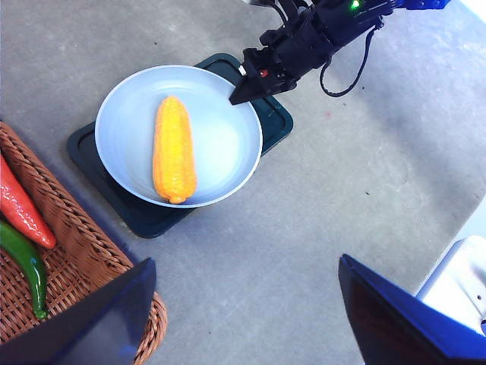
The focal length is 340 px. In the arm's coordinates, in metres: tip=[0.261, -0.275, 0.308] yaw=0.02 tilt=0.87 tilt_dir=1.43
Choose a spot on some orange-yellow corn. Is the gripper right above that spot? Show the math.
Orange-yellow corn: at (173, 149)
Where the gripper would land: (202, 336)
Offset right in the picture ≈ -0.049 m
Offset up in the picture ≈ 0.191 m
Picture right, in the arm's axes = (cos(yaw), sin(yaw)) = (cos(0.02), sin(0.02)) = (1.000, 0.020)
Picture up, in the arm's axes = (-sin(yaw), cos(yaw)) = (-0.020, 1.000)
Move = offset right × picture right + offset up × picture up = -0.049 × (1.000, 0.020) + 0.191 × (-0.020, 1.000) = (-0.053, 0.190) m
Goal = tip + move = (0.261, -0.275) + (-0.053, 0.190) = (0.208, -0.085) m
Distance to move = √((-0.053)² + 0.190²) = 0.197 m
Lined up (within 0.02 m)? 0.197 ≥ 0.02, so no
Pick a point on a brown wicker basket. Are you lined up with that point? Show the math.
Brown wicker basket: at (83, 243)
Where the gripper would land: (202, 336)
Offset right in the picture ≈ -0.122 m
Offset up in the picture ≈ 0.075 m
Picture right, in the arm's axes = (cos(yaw), sin(yaw)) = (cos(0.02), sin(0.02)) = (1.000, 0.020)
Picture up, in the arm's axes = (-sin(yaw), cos(yaw)) = (-0.020, 1.000)
Move = offset right × picture right + offset up × picture up = -0.122 × (1.000, 0.020) + 0.075 × (-0.020, 1.000) = (-0.123, 0.073) m
Goal = tip + move = (0.261, -0.275) + (-0.123, 0.073) = (0.138, -0.202) m
Distance to move = √((-0.123)² + 0.073²) = 0.143 m
Lined up (within 0.02 m)? 0.143 ≥ 0.02, so no
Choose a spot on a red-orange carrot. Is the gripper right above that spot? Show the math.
Red-orange carrot: at (23, 204)
Where the gripper would land: (202, 336)
Offset right in the picture ≈ -0.186 m
Offset up in the picture ≈ 0.113 m
Picture right, in the arm's axes = (cos(yaw), sin(yaw)) = (cos(0.02), sin(0.02)) = (1.000, 0.020)
Picture up, in the arm's axes = (-sin(yaw), cos(yaw)) = (-0.020, 1.000)
Move = offset right × picture right + offset up × picture up = -0.186 × (1.000, 0.020) + 0.113 × (-0.020, 1.000) = (-0.188, 0.109) m
Goal = tip + move = (0.261, -0.275) + (-0.188, 0.109) = (0.073, -0.166) m
Distance to move = √((-0.188)² + 0.109²) = 0.217 m
Lined up (within 0.02 m)? 0.217 ≥ 0.02, so no
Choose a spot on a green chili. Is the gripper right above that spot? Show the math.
Green chili: at (26, 266)
Where the gripper would land: (202, 336)
Offset right in the picture ≈ -0.173 m
Offset up in the picture ≈ 0.055 m
Picture right, in the arm's axes = (cos(yaw), sin(yaw)) = (cos(0.02), sin(0.02)) = (1.000, 0.020)
Picture up, in the arm's axes = (-sin(yaw), cos(yaw)) = (-0.020, 1.000)
Move = offset right × picture right + offset up × picture up = -0.173 × (1.000, 0.020) + 0.055 × (-0.020, 1.000) = (-0.174, 0.052) m
Goal = tip + move = (0.261, -0.275) + (-0.174, 0.052) = (0.087, -0.223) m
Distance to move = √((-0.174)² + 0.052²) = 0.182 m
Lined up (within 0.02 m)? 0.182 ≥ 0.02, so no
